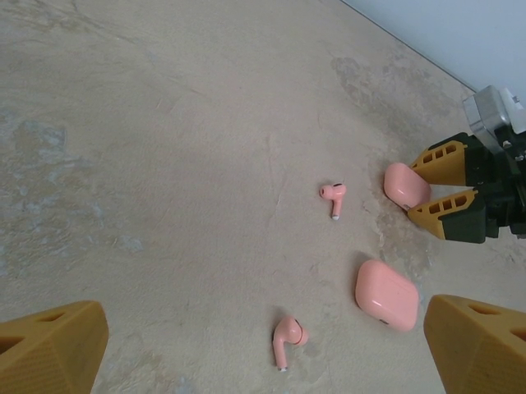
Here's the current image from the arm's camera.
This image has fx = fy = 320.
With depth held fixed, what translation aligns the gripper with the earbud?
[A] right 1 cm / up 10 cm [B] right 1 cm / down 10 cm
[B]
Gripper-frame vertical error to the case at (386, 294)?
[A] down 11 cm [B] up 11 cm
[A]
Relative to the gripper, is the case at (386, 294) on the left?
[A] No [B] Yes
[A]
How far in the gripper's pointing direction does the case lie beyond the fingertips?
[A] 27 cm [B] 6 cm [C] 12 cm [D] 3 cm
[C]
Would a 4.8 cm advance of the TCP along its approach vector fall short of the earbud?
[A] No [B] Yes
[B]
